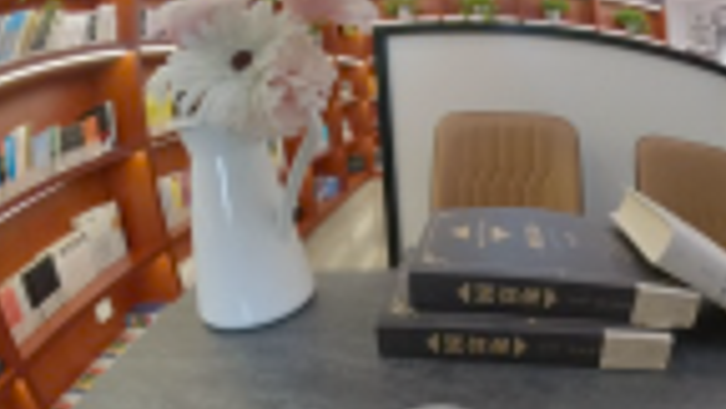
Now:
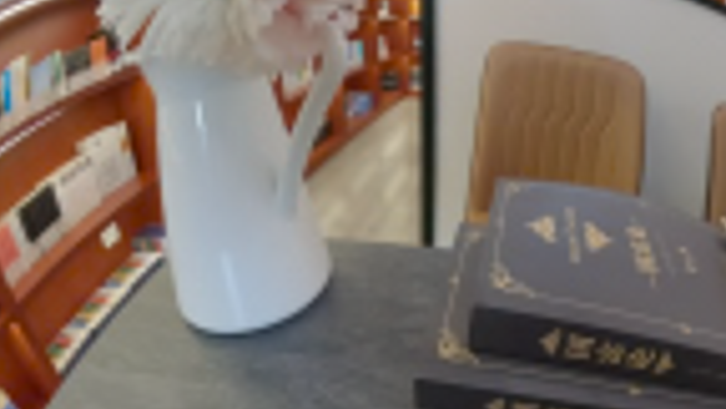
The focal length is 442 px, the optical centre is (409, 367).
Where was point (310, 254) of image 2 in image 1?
[299, 272]
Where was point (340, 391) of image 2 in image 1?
[325, 352]
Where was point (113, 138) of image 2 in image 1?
[105, 217]
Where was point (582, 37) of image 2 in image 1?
[519, 100]
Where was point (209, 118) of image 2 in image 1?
[230, 169]
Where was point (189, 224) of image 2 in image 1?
[214, 245]
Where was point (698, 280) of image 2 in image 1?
[578, 248]
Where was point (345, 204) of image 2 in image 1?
hidden
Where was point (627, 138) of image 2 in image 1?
[565, 187]
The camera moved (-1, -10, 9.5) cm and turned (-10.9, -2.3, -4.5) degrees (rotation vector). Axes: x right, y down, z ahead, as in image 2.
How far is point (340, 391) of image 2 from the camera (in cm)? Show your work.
Match in image 1: (325, 352)
Lens distortion: small
Without the rotation = (325, 352) rotated by (10.9, 2.3, 4.5) degrees = (346, 261)
Parallax in y = 261 − 391 = -130 px
Pixels from centre = 261 − 367 = -106 px
Depth = (focal length × move down − pixels from centre × move ahead) ÷ parallax = (442 × (-10) − (-106) × 9.5) ÷ (-130) = (-4420 − (-1007)) ÷ (-130) = -3413 ÷ (-130) = 26.3 cm
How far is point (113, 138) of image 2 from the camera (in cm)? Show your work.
Match in image 1: (105, 217)
Lens distortion: too large to triangulate
Depth by eye ≈ 109.6 cm
